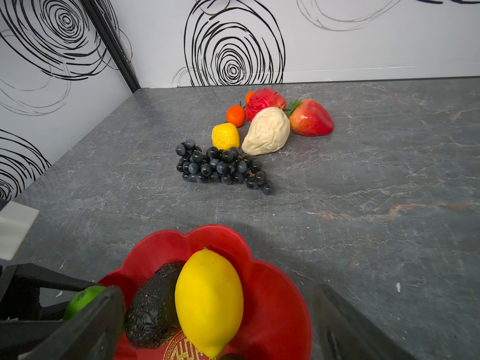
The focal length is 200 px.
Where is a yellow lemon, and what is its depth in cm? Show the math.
Location: (207, 290)
Opposite edges: (179, 276), (239, 326)
Apparent size = √((239 - 179)² + (326 - 276)²) = 78 px
Actual size ≈ 7.2 cm
Distance from the camera = focal length · actual size / apparent size = 200 · 7.2 / 78 = 18.5 cm
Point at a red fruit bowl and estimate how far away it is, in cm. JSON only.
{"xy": [274, 335], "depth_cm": 19.1}
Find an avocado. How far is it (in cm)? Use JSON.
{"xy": [151, 320], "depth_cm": 19.5}
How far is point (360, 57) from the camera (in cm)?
43.6
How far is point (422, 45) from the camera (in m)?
0.38
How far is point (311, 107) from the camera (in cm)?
34.5
